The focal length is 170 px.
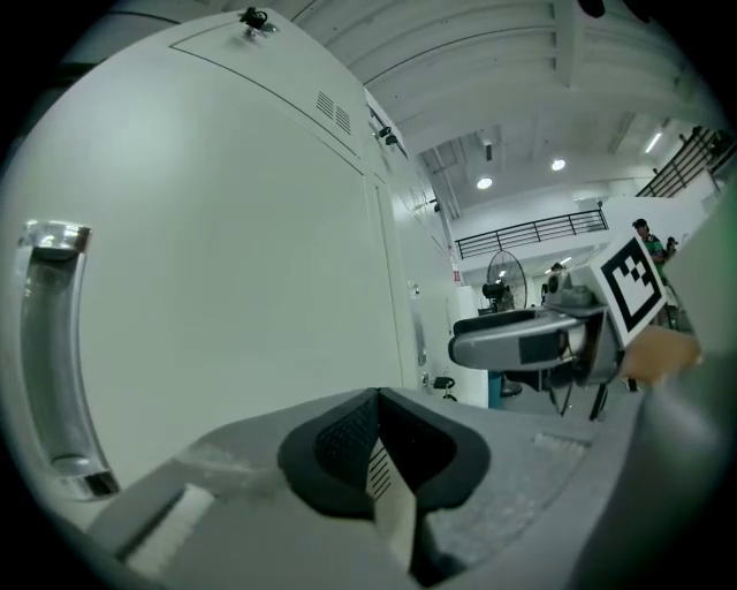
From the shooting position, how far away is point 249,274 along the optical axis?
78mm

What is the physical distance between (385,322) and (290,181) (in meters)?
0.150

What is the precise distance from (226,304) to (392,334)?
15.2cm

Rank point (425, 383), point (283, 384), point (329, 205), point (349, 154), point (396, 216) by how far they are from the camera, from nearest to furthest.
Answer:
point (283, 384) < point (329, 205) < point (349, 154) < point (425, 383) < point (396, 216)

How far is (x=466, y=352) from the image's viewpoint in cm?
11.6

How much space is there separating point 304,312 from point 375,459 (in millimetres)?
145

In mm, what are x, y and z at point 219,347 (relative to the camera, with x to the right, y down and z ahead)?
(-69, 21, 61)

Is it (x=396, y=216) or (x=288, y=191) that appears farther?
(x=396, y=216)

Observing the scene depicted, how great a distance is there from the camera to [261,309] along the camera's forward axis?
81 millimetres

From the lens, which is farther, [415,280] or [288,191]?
[415,280]

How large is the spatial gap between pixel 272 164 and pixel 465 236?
6.481m

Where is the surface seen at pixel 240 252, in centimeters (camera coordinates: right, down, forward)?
(-6.9, -2.4, 7.5)

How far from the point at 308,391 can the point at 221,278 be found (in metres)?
0.077

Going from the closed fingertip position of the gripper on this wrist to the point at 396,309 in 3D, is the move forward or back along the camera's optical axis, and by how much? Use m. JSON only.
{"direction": "forward", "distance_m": 0.093}

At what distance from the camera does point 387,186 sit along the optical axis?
0.257 m

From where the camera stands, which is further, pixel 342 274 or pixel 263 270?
pixel 342 274

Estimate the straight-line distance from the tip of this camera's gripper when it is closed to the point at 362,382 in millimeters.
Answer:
32

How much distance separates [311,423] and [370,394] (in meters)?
0.041

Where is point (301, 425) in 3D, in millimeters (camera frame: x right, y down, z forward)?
(-31, 54, 61)

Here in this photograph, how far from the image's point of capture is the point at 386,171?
0.272m

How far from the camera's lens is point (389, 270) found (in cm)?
20.7

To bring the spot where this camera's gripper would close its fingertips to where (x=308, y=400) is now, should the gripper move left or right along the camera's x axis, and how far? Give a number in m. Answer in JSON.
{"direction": "left", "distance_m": 0.047}

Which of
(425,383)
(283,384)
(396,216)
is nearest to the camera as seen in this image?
(283,384)

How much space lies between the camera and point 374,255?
0.604 feet

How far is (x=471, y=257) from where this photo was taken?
5.253 meters

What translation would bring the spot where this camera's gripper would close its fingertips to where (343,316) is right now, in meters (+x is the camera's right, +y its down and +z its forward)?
(-0.031, -0.040, 0.020)

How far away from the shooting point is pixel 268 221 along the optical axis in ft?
0.296
